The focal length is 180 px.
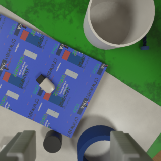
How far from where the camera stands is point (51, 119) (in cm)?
35.2

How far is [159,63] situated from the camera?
36.0 cm

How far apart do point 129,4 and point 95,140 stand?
0.242 metres

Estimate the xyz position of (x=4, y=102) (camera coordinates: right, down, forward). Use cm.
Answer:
(-14.9, 4.3, 34.4)

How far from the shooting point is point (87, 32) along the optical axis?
297mm

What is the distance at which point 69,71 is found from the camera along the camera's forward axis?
0.341 meters

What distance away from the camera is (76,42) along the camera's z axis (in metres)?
0.348

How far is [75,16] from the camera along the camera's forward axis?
342 mm

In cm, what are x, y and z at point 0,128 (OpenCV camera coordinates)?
(-16.5, 9.8, 36.2)

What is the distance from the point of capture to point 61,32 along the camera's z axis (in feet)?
1.131

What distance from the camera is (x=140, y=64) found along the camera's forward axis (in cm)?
35.9

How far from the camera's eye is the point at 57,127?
13.95 inches

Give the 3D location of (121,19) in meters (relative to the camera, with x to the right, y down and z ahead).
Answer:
(0.075, -0.114, 0.342)
